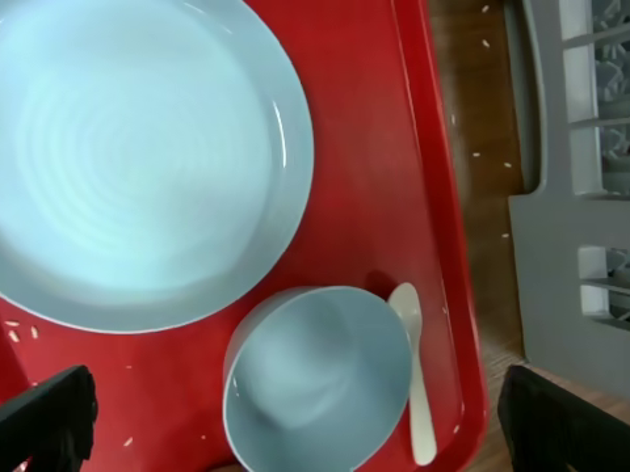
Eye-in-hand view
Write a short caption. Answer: Pale blue dishes and a spoon sit on a red tray.
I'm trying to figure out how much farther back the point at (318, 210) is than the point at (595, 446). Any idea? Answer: Roughly 20.7cm farther from the camera.
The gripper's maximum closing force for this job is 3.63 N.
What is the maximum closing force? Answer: 3.63 N
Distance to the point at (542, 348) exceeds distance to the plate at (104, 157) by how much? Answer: I'd say 15.4cm.
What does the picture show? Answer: It shows a pale blue plate, a matching cup or bowl and a small spoon on a red tray, beside a grey plastic container on a wooden surface.
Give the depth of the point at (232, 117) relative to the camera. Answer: The point at (232, 117) sits about 24.0cm away.
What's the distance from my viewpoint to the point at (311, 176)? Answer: Close to 24.6cm.
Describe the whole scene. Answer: A red tray holds a pale blue plate, a pale blue cup or bowl and a light-coloured spoon, with a few rice-like grains scattered about. To the right, a grey plastic basket or crate with openings sits on a brown wooden surface. Black gripper fingers show at the lower left and lower right edges.
